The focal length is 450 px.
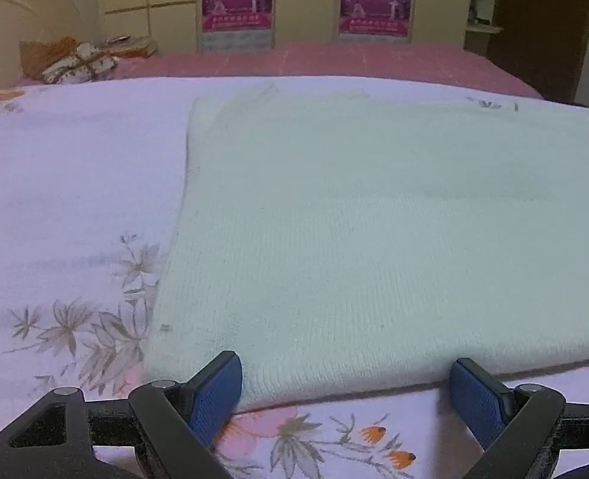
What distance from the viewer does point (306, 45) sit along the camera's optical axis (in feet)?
5.712

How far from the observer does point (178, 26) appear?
7.341ft

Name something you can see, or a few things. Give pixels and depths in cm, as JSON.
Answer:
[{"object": "pink cover", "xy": [347, 58], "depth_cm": 155.8}, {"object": "pale green knitted garment", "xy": [437, 234], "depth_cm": 18.7}, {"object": "pink floral bedsheet", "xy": [19, 234], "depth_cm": 22.1}]

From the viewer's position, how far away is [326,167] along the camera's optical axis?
23.0 centimetres

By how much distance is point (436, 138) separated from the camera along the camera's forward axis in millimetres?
262

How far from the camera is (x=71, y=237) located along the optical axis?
21.8 centimetres

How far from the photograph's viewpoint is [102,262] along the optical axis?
0.200m

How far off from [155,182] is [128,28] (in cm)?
245.1

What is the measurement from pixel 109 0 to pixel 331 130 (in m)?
2.498

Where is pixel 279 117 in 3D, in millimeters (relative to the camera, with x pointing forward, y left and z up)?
(295, 11, 82)

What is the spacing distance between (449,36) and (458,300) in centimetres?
255.8

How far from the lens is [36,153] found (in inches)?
11.71

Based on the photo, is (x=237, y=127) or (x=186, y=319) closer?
(x=186, y=319)

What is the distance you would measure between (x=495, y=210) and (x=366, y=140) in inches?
3.55

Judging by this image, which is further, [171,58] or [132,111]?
[171,58]

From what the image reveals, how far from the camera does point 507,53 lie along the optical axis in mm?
2710

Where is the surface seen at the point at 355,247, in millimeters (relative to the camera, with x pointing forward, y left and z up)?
(182, -25, -3)

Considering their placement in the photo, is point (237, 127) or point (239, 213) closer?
point (239, 213)
